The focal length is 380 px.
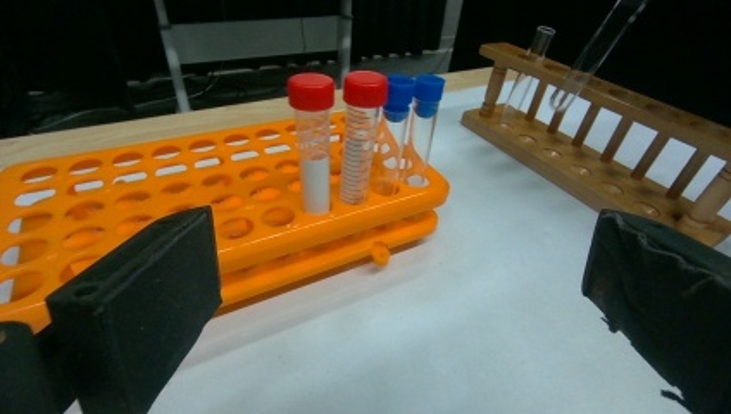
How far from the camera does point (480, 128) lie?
39.4cm

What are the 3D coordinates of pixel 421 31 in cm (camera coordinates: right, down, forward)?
(36.8, -115.7, 245.4)

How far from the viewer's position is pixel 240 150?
25.1 cm

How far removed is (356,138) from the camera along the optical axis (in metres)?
0.19

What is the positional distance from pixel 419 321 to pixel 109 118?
1826 millimetres

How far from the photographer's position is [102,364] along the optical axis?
56 mm

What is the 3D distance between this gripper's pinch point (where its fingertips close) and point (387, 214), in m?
0.11

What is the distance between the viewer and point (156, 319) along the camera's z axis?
0.07 m

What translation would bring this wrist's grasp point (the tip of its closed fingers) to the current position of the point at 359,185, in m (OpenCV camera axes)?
(-0.013, -0.020, 0.094)

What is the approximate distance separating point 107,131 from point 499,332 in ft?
1.35

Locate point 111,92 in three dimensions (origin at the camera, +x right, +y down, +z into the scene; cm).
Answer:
(-95.8, -43.6, 139.9)

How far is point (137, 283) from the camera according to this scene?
0.06 metres

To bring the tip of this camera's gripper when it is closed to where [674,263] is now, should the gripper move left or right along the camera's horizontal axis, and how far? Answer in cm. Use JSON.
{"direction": "right", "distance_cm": 4.4}

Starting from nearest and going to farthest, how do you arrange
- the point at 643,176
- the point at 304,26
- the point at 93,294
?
the point at 93,294, the point at 643,176, the point at 304,26

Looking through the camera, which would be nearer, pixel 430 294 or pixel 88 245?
pixel 88 245

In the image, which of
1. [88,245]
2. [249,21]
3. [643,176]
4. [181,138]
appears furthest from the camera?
[249,21]

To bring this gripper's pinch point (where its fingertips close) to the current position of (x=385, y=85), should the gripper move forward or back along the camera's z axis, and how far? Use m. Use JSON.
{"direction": "forward", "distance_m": 0.061}

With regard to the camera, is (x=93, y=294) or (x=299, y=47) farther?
(x=299, y=47)

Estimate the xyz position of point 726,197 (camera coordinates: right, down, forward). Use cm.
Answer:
(24.0, -0.7, 24.7)

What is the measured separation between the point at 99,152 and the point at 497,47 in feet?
1.13

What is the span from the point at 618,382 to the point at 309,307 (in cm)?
17.0

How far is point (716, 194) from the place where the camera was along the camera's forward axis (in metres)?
0.25

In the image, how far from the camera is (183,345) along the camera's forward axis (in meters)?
0.07

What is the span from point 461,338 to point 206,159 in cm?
19.1

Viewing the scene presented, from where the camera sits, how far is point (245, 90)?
1.90m

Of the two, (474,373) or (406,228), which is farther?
(406,228)

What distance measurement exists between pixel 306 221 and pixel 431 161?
0.18 meters
